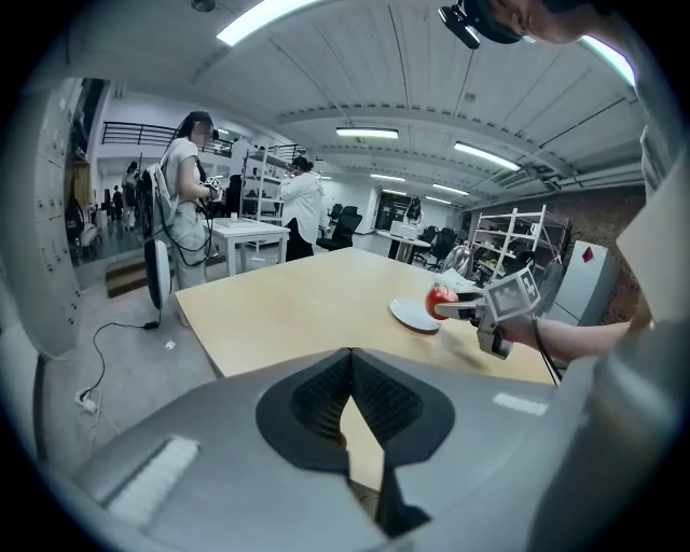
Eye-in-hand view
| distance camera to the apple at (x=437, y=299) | 0.336 meters |
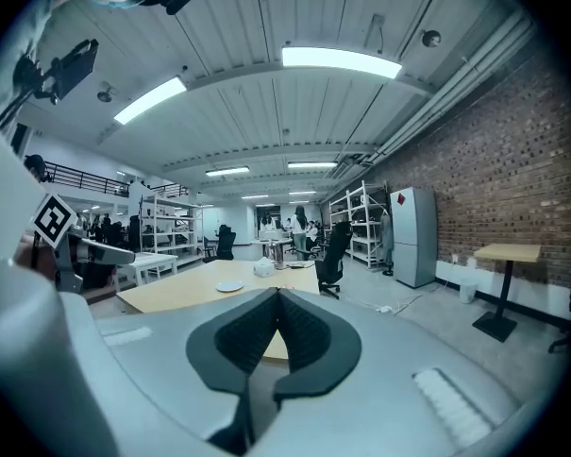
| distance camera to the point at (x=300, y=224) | 3.356 meters |
